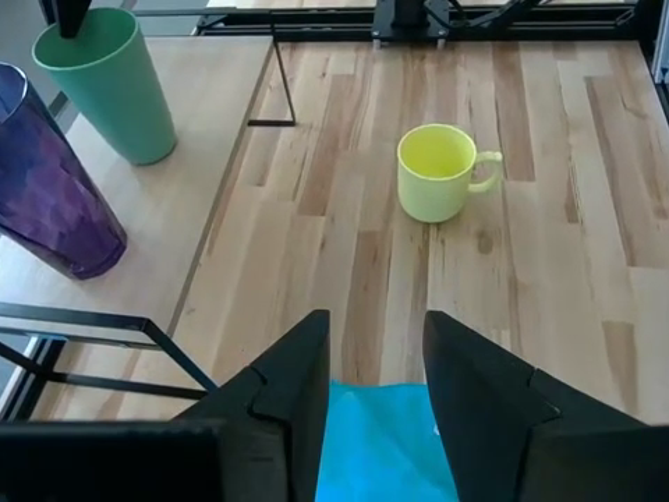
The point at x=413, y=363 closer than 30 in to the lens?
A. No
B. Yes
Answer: B
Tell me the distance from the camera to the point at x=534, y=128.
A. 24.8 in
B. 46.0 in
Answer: A
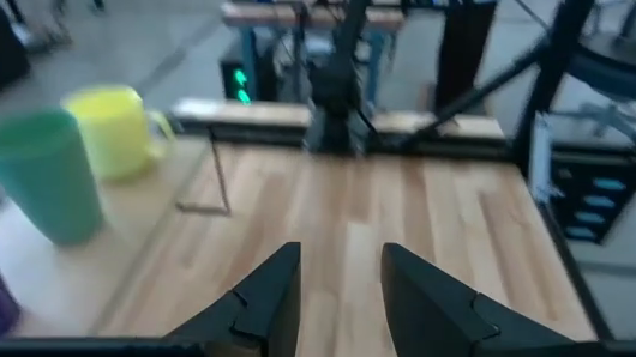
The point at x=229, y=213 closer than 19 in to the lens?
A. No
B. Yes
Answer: A
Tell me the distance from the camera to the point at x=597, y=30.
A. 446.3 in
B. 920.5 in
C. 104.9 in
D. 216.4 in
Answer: C
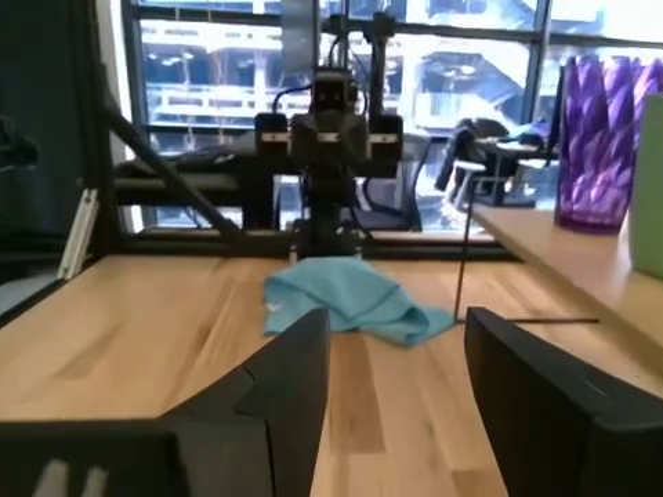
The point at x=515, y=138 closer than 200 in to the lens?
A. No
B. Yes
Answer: B
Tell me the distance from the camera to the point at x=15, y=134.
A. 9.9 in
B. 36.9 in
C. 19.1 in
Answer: B
